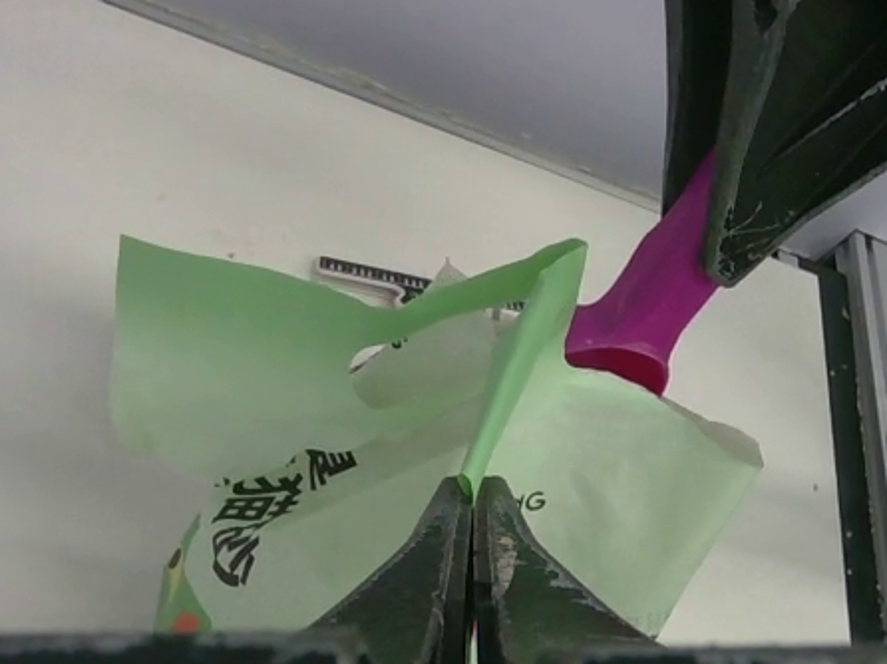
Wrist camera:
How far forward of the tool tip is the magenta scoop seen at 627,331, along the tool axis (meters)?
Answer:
0.087 meters
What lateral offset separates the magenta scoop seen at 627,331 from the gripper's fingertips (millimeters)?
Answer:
right: 48 millimeters
